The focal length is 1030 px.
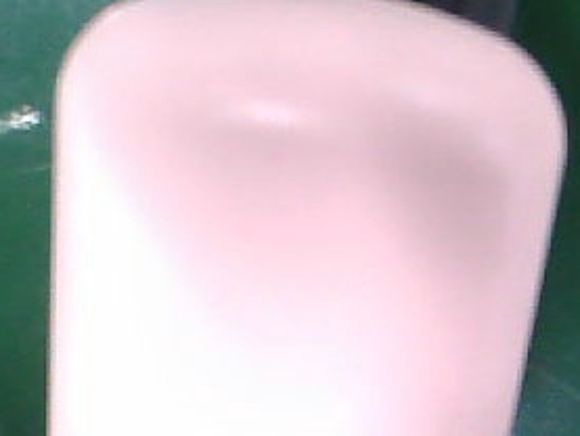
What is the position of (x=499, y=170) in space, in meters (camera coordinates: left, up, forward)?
(-0.019, 0.004, 0.096)

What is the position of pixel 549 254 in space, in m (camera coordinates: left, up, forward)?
(-0.035, -0.005, 0.140)

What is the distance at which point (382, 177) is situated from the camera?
87 mm

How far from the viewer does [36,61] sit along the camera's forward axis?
5.21 inches

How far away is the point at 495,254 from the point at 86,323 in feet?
0.125

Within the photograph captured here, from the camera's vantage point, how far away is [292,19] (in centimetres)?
9.0

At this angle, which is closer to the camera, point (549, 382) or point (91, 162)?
point (91, 162)

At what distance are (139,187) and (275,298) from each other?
14mm

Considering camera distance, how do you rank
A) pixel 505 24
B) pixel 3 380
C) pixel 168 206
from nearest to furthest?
pixel 168 206 < pixel 505 24 < pixel 3 380

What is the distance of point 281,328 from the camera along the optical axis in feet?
0.278

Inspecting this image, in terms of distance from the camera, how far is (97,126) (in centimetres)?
8.6

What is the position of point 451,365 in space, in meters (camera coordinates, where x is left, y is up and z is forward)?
(-0.015, -0.014, 0.096)

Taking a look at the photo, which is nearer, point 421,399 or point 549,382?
point 421,399

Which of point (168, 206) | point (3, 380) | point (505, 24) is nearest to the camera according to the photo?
point (168, 206)

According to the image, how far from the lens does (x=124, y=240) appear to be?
0.085 metres

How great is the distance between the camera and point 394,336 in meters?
0.089

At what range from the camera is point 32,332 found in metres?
0.146

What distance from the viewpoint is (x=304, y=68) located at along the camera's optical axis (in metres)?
0.088

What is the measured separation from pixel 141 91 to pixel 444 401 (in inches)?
1.57

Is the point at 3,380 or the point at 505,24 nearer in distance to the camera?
the point at 505,24

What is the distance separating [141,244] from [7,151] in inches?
2.31

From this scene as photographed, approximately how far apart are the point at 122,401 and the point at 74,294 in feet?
0.036
